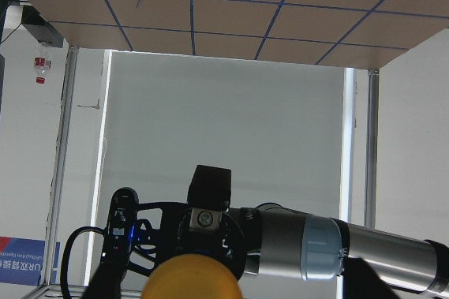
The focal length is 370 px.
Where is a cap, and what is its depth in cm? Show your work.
Pixel: (190, 290)
Edge pixels: (144, 289), (239, 289)
Size in pixels = 239 - 144 = 95 px
Physical size ≈ 7.3 cm
Distance = focal length * physical size / size in pixels = 370 * 7.3 / 95 = 28.4 cm
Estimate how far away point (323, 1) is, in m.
0.942
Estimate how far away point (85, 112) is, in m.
2.473
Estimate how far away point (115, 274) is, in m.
0.139
